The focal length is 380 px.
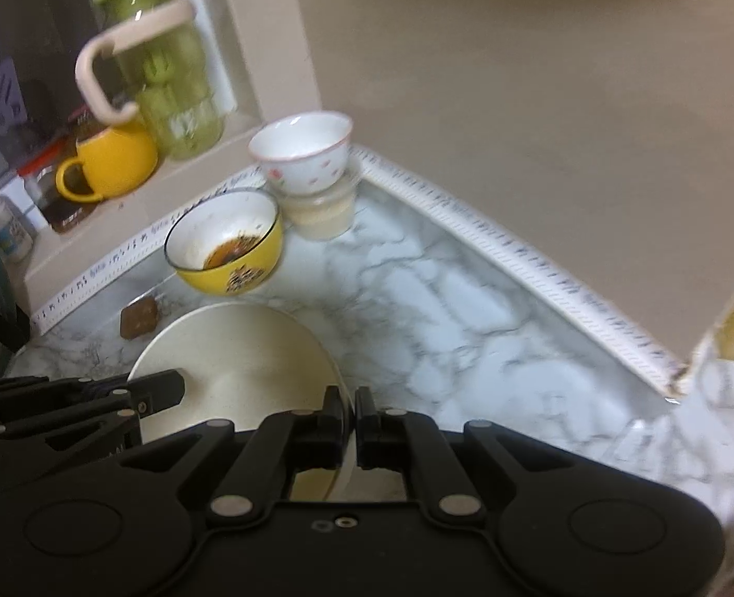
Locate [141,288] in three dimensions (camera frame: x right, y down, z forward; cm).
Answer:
(-27.9, -1.3, 42.4)

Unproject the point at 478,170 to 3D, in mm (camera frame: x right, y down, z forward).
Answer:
(95, -109, 310)

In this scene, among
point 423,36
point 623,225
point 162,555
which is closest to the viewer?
point 162,555

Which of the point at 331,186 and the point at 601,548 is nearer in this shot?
the point at 601,548

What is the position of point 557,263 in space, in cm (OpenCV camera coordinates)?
(15.7, -2.9, 29.3)

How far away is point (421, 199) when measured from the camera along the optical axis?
1.280 feet

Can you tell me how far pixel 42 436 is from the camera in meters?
0.080

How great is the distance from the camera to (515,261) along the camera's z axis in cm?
32.3

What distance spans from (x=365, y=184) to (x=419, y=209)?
0.299 feet

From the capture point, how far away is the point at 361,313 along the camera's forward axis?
1.247ft

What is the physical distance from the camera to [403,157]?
38.6 centimetres

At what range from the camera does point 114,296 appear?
1.324ft

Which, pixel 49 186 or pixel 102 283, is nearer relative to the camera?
pixel 49 186

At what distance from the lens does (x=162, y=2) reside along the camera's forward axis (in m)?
0.267

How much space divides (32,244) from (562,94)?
1.876ft

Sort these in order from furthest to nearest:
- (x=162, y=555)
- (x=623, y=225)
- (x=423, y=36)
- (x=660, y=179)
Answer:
(x=423, y=36) → (x=623, y=225) → (x=660, y=179) → (x=162, y=555)

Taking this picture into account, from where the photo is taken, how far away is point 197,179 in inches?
16.18

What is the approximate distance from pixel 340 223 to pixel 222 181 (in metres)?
0.154

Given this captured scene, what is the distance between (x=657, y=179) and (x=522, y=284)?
0.158 metres

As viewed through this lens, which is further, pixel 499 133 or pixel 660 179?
pixel 499 133

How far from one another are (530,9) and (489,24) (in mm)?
37

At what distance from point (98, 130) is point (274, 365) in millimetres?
347

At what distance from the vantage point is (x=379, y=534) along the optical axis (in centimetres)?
5.1
